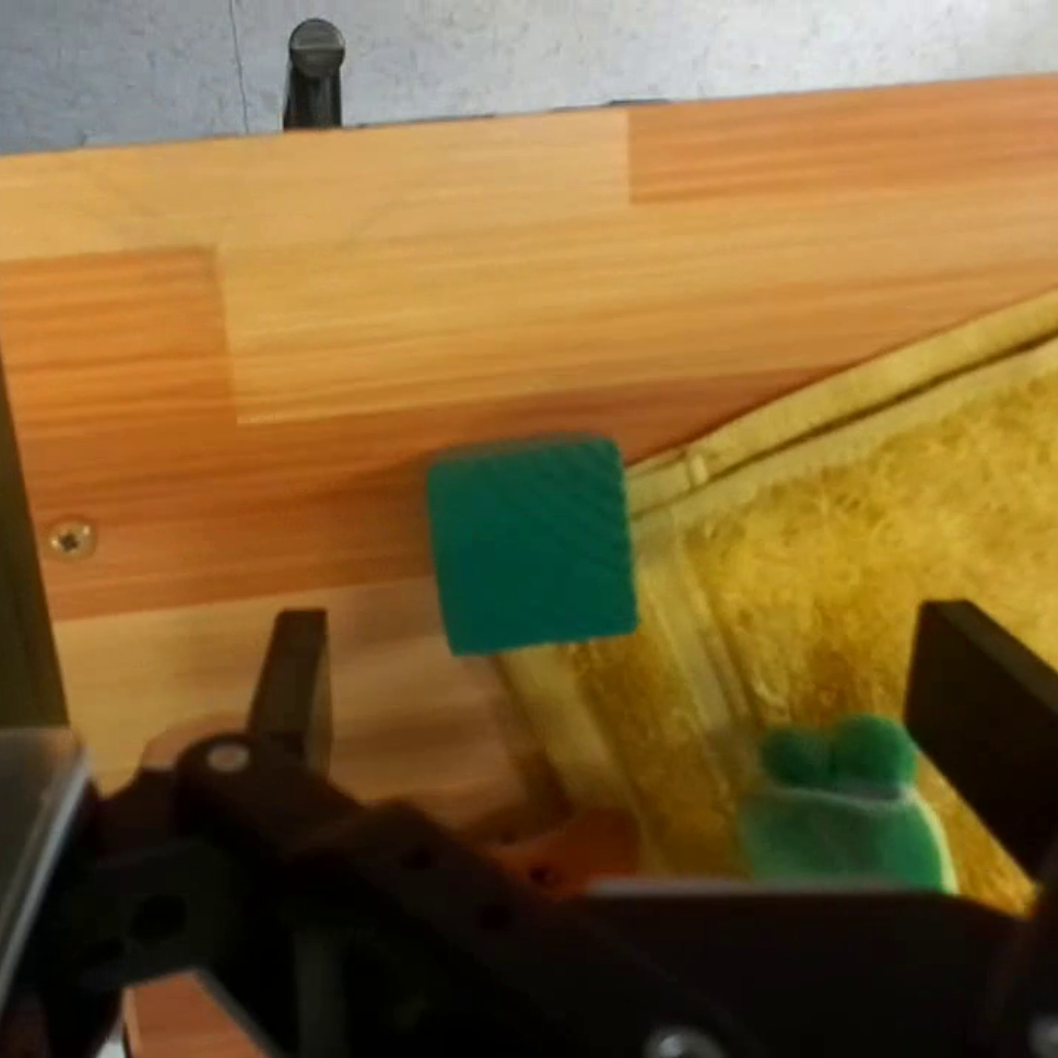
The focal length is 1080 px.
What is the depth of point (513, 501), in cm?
16.6
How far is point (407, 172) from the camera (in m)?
0.175
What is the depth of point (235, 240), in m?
0.175
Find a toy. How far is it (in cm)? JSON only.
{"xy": [839, 829], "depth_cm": 17.7}
